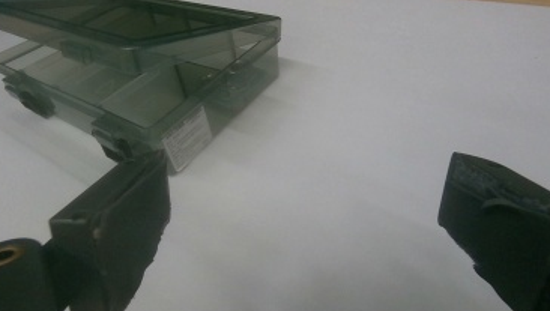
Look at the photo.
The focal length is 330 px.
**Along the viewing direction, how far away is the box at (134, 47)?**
roughly 14.3 centimeters

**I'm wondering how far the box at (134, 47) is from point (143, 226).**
roughly 9.9 centimeters

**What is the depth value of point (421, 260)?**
roughly 15.1 centimeters

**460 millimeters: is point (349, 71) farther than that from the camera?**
nope

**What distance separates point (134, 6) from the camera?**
roughly 31.2 centimeters

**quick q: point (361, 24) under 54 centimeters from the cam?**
yep

